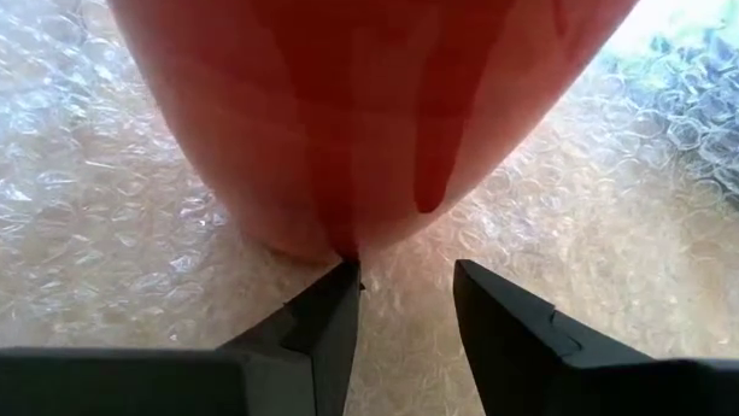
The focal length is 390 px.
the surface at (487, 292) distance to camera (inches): 3.2
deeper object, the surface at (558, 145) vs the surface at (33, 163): surface at (558, 145)
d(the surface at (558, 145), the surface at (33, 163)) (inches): 7.6
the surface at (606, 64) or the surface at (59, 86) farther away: surface at (606, 64)
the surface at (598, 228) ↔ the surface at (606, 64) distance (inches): 4.5
